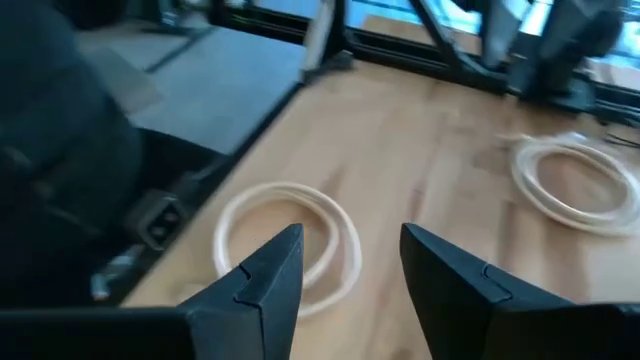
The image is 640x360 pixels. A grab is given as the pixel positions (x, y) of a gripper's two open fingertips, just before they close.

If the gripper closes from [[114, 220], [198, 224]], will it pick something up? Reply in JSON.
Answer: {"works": true}

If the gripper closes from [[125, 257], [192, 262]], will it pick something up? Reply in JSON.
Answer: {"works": false, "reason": "slips"}

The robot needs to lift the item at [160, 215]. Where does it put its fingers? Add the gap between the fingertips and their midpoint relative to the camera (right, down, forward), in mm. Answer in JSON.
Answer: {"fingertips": [[151, 184], [205, 206]], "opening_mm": 75, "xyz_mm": [-162, 17, 352]}

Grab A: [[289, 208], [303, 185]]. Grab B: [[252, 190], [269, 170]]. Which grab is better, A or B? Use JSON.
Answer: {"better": "A", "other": "misses"}

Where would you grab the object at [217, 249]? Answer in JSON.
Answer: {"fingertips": [[317, 239], [364, 232]]}

